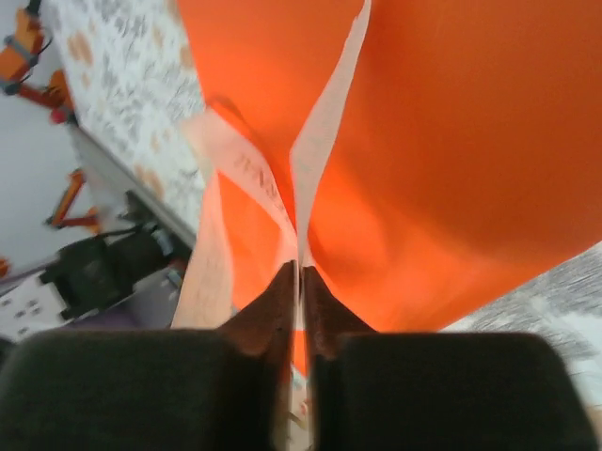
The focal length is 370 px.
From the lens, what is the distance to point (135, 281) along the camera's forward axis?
47.9cm

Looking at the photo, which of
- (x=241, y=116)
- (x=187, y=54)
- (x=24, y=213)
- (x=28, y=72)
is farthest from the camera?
(x=24, y=213)

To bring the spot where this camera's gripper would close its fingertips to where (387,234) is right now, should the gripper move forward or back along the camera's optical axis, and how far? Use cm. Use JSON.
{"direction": "forward", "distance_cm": 7.4}

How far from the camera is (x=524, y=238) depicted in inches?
6.65

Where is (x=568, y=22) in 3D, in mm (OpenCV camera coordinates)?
(91, -69, 126)

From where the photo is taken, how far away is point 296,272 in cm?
13.5

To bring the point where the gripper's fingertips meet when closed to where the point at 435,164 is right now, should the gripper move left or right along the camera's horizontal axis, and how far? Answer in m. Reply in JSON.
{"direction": "right", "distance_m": 0.067}

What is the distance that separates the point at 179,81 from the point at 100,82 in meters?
0.200

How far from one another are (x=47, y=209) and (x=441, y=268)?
0.761m

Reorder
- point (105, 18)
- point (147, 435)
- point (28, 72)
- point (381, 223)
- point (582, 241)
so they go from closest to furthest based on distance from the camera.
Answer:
point (147, 435) < point (582, 241) < point (381, 223) < point (105, 18) < point (28, 72)

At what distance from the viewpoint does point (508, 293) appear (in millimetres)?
191

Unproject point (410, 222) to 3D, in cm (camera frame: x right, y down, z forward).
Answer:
(6.1, -0.1, 21.0)

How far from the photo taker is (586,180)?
0.142m

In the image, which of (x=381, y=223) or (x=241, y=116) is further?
(x=241, y=116)

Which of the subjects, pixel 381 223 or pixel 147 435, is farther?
pixel 381 223

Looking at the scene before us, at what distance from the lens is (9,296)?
1.269 feet

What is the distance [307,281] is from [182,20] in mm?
245

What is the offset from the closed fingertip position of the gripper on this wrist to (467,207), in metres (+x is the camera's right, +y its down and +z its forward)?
(0.083, -0.027, 0.032)

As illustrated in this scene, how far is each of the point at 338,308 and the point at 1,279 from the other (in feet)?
2.735

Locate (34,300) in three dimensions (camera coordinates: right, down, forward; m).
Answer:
(-0.292, 0.083, 0.397)

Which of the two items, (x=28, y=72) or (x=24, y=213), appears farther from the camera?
(x=24, y=213)

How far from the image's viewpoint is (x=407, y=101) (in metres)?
0.178

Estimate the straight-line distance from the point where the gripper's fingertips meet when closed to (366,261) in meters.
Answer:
0.102

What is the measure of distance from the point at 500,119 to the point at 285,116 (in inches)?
5.18

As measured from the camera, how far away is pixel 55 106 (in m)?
0.619

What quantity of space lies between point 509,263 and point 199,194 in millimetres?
305

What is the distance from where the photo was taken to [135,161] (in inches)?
19.13
